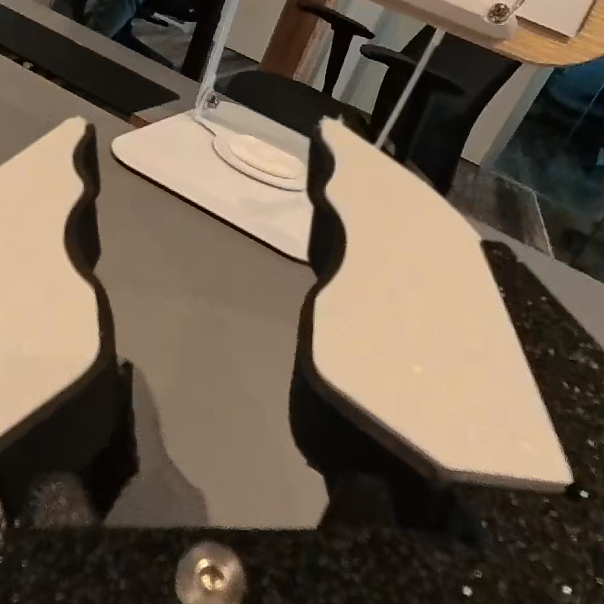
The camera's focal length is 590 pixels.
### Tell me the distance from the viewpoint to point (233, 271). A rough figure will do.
322 millimeters

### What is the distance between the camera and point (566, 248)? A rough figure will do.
3045 millimeters

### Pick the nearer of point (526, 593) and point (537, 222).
point (526, 593)

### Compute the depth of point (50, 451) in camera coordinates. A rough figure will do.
70 millimeters

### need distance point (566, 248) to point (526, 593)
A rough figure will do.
3226 millimeters

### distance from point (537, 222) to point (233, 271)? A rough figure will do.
3175 millimeters

